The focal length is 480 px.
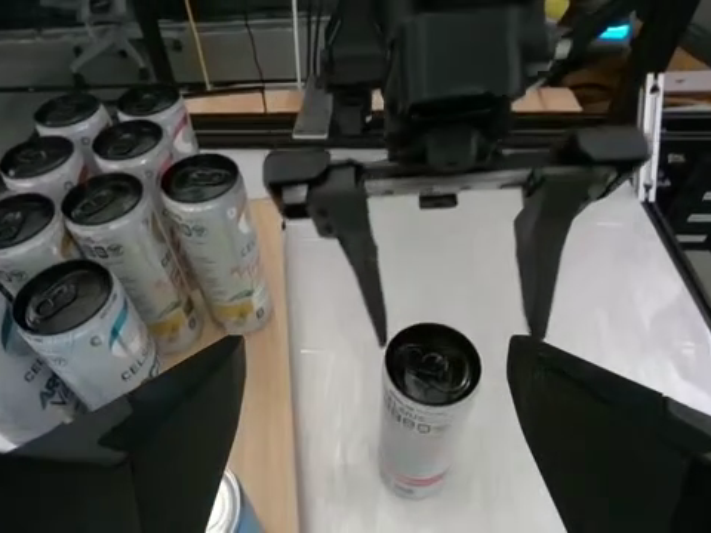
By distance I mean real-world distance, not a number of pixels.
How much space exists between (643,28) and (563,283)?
0.323 metres

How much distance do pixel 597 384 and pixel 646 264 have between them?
529mm

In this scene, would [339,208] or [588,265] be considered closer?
[339,208]

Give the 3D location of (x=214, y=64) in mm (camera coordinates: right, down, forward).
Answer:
(-856, -1218, 2846)

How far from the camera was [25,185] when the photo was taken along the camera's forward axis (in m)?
0.318

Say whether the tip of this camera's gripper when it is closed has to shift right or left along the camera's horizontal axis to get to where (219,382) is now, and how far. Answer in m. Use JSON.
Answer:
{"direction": "left", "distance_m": 0.029}

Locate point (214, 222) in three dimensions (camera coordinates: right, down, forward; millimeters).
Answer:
(-95, -29, 316)

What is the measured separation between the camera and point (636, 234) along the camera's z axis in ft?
1.847

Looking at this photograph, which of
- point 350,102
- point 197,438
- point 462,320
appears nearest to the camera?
point 197,438

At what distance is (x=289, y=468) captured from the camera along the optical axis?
1.114ft

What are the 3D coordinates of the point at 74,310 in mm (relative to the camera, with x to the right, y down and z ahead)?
(-150, 23, 247)

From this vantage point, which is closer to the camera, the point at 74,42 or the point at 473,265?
the point at 473,265

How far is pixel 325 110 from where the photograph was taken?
71.7cm

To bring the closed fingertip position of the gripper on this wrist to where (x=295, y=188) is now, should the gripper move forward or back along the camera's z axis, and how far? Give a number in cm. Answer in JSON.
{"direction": "forward", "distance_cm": 12.2}

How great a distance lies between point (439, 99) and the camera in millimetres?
188

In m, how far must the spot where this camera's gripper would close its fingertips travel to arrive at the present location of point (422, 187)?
0.151

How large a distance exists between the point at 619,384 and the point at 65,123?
0.423 m

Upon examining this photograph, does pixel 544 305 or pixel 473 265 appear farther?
pixel 473 265

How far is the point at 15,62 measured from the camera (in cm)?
281.3

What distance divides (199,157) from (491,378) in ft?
1.023

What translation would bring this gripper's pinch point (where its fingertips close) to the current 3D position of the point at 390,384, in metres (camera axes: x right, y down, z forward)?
(0.015, 0.045, 0.158)

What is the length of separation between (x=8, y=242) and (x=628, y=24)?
850mm

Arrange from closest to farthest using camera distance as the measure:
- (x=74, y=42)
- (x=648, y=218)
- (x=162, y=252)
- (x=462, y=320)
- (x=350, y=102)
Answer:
(x=162, y=252)
(x=462, y=320)
(x=648, y=218)
(x=350, y=102)
(x=74, y=42)

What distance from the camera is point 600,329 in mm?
476

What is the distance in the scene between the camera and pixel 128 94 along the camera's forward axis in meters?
0.404

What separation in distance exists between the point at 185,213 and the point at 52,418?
16.3cm

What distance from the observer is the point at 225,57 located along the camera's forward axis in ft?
9.575
